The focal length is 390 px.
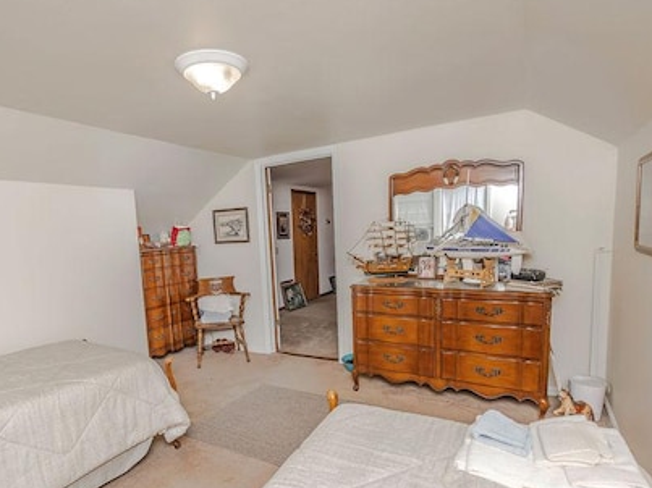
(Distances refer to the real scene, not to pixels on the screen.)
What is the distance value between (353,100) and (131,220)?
7.93ft

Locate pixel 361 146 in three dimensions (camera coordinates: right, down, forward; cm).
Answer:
(29, -88, 383)

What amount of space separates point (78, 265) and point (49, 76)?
187cm

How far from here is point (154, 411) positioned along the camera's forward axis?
7.13 feet

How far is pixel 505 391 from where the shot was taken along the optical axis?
2.87 meters

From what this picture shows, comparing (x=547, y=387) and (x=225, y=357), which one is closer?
(x=547, y=387)

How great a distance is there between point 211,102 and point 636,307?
2751 mm

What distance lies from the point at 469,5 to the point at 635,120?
4.51 ft

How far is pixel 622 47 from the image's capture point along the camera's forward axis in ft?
5.61

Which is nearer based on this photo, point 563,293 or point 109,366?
point 109,366

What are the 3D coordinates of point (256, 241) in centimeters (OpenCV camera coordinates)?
(-82, -1, 437)

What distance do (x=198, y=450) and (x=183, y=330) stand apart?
232 cm

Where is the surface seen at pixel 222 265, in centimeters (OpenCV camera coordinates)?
(-128, 28, 460)

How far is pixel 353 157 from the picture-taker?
386 cm

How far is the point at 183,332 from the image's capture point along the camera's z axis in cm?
443

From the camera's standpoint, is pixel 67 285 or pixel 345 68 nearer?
pixel 345 68

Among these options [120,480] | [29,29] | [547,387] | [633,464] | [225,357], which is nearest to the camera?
[633,464]

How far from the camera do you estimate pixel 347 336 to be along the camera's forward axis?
13.2 feet

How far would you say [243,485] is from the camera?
199 cm

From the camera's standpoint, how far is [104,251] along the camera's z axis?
11.4 ft

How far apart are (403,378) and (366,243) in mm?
1265

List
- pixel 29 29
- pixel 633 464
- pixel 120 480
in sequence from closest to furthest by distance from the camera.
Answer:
pixel 633 464
pixel 29 29
pixel 120 480

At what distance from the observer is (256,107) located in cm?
264
